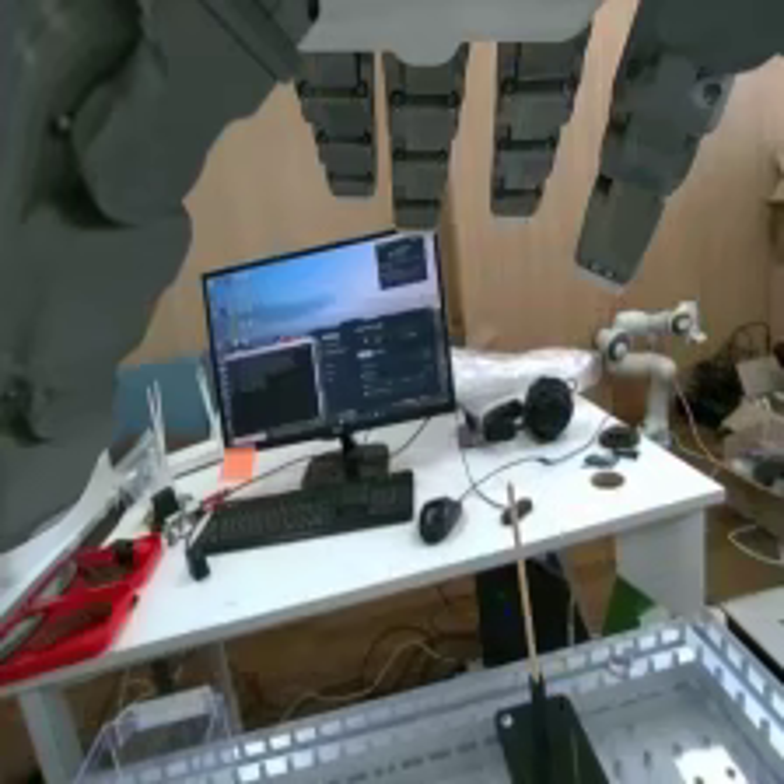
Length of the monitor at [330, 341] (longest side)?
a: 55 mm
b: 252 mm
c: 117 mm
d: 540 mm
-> d: 540 mm
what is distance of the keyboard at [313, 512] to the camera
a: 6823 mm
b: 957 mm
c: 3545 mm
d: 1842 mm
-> b: 957 mm
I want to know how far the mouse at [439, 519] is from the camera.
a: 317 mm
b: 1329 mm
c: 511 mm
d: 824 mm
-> d: 824 mm
